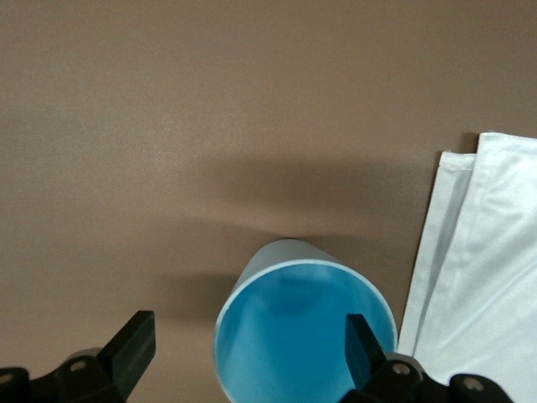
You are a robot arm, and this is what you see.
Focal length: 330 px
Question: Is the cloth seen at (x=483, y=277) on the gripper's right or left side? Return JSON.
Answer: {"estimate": "right"}

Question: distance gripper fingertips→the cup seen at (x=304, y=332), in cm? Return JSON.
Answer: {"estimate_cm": 5.0}

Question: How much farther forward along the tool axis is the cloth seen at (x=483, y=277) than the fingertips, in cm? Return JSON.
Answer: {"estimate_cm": 5.3}

